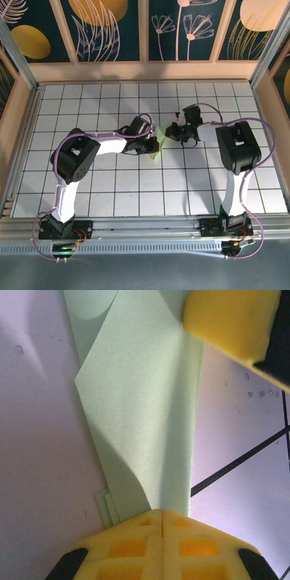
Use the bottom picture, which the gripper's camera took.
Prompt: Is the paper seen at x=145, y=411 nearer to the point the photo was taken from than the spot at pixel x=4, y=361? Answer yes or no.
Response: no

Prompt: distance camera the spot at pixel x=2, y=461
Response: roughly 65 millimeters

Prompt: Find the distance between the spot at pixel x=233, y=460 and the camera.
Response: roughly 122 millimeters

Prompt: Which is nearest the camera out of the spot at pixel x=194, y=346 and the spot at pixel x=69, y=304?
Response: the spot at pixel x=69, y=304

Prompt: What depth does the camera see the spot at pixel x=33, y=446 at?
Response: roughly 69 millimeters

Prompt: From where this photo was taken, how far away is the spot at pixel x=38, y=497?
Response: roughly 70 millimeters

